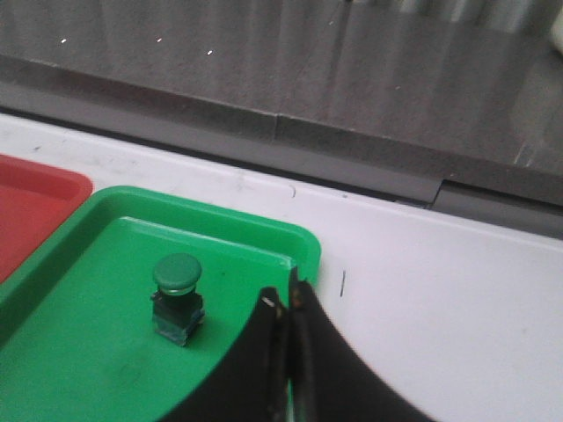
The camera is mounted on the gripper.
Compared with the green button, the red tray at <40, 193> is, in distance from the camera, farther.
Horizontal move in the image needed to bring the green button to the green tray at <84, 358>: left.
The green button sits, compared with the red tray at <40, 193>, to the right in the photo.
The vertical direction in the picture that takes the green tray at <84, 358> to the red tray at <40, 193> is up.
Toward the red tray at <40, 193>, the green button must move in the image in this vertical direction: up.
